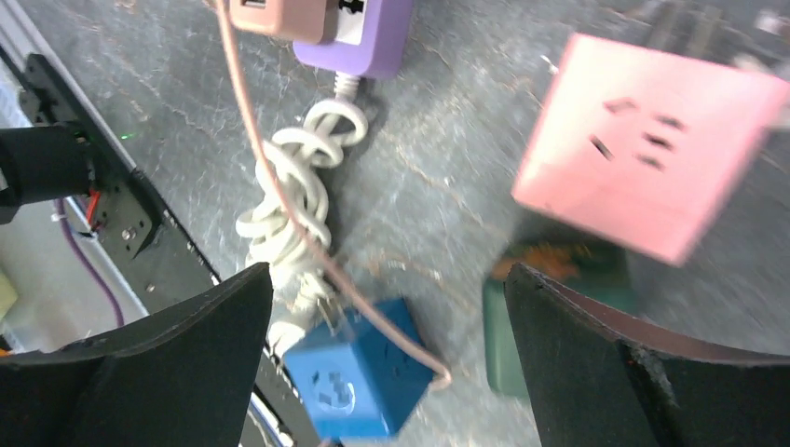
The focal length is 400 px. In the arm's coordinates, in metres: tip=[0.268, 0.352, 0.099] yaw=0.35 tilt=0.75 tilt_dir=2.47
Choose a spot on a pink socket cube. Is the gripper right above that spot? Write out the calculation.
Pink socket cube: at (648, 177)
Going straight down, the gripper lands at: (458, 218)
Gap right in the image: about 0.080 m
Gap up in the image: about 0.037 m
Image right, in the arm's axes = (cos(yaw), sin(yaw)) = (cos(0.35), sin(0.35)) = (0.939, 0.343)
Image up, in the arm's axes = (-sin(yaw), cos(yaw)) = (-0.343, 0.939)
Move = gap right * image right + gap up * image up = 0.080 * (0.939, 0.343) + 0.037 * (-0.343, 0.939) = (0.062, 0.062) m
Target = tip + move = (0.268, 0.352) + (0.062, 0.062) = (0.330, 0.414) m
Distance to move = sqrt(0.062^2 + 0.062^2) = 0.088 m
Lined up (within 0.02 m)? 0.088 >= 0.02, so no
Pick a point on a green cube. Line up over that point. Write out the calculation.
Green cube: at (503, 341)
Going straight down, the gripper lands at: (458, 218)
Gap right in the image: about 0.038 m
Gap up in the image: about -0.036 m
Image right, in the arm's axes = (cos(yaw), sin(yaw)) = (cos(0.35), sin(0.35)) = (0.939, 0.343)
Image up, in the arm's axes = (-sin(yaw), cos(yaw)) = (-0.343, 0.939)
Move = gap right * image right + gap up * image up = 0.038 * (0.939, 0.343) + (-0.036) * (-0.343, 0.939) = (0.048, -0.021) m
Target = tip + move = (0.268, 0.352) + (0.048, -0.021) = (0.316, 0.331) m
Distance to move = sqrt(0.048^2 + (-0.021)^2) = 0.052 m
Already lined up (within 0.02 m)? 0.052 >= 0.02, so no
